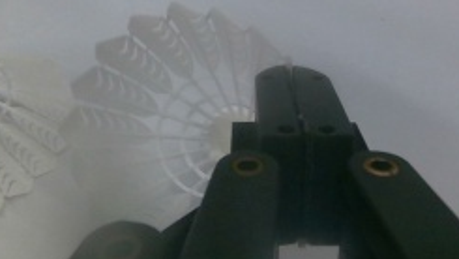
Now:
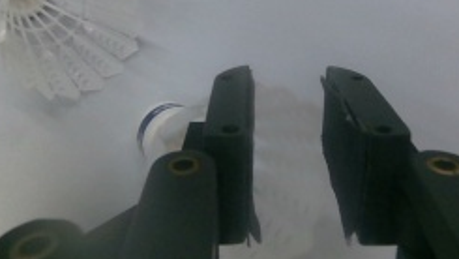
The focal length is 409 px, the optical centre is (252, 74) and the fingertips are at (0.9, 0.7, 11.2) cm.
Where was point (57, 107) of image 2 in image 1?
out of view
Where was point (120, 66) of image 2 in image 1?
[54, 161]
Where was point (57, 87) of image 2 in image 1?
out of view
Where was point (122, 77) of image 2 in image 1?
[56, 175]
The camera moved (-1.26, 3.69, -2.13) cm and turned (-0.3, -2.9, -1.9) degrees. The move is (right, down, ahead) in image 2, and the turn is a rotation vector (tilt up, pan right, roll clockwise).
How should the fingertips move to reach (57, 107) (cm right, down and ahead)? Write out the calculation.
In image 1: out of view, so can't triangulate
Depth ≈ 18.6 cm
Right of the camera = (x - centre x) × depth / focal length = (57 - 252) × 18.6 / 409 = -8.9 cm
Down from the camera = (y - centre y) × depth / focal length = (107 - 74) × 18.6 / 409 = 1.5 cm
From the fingertips = (right, down, depth) - fingertips = (-8.9, 1.5, 18.6) - (0.9, 0.7, 11.2) = (-9.8, 0.8, 7.4) cm
Between the fingers? no
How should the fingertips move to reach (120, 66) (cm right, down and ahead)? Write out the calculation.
In image 1: (54, 161)
Lens distortion: small
Corrected for the turn = (54, 161) rotated by (0.3, 2.9, 1.9) degrees = (77, 151)
Shift in y = 151 - 66 = 85 px
Pixels from centre = 151 - 74 = 77 px
Depth = (focal length × move down - pixels from centre × move ahead) / shift = (409 × 3.69 - 77 × (-2.13)) / 85 = (1509.21 - (-164.01)) / 85 = 1673.22 / 85 = 19.7 cm
Right of the camera = (x - centre x) × depth / focal length = (120 - 252) × 19.7 / 409 = -6.4 cm
Down from the camera = (y - centre y) × depth / focal length = (66 - 74) × 19.7 / 409 = -0.4 cm
From the fingertips = (right, down, depth) - fingertips = (-6.4, -0.4, 19.7) - (0.9, 0.7, 11.2) = (-7.3, -1.1, 8.5) cm
Between the fingers? no
